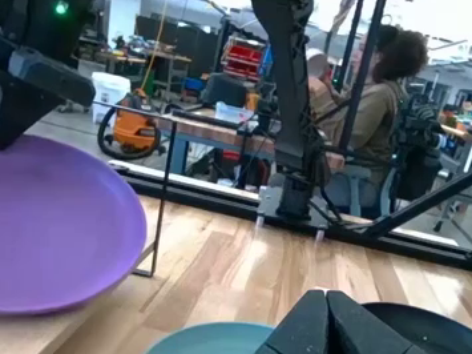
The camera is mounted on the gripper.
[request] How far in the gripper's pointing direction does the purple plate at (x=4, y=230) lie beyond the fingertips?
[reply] About 247 mm
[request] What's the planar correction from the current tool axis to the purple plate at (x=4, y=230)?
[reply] Left: 255 mm, down: 66 mm
